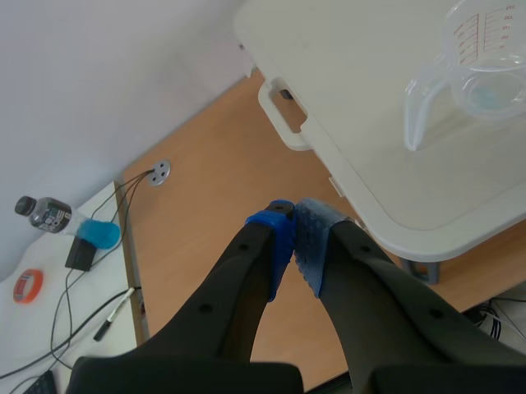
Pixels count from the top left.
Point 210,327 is forty-seven centimetres above the table.
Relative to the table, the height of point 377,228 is twenty-two centimetres.
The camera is fifty-three centimetres above the table.
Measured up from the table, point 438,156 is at twenty-two centimetres.
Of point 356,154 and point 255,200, point 356,154 is higher.
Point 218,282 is forty-seven centimetres above the table.
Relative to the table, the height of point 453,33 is twenty-nine centimetres.
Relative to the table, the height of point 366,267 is forty-five centimetres.
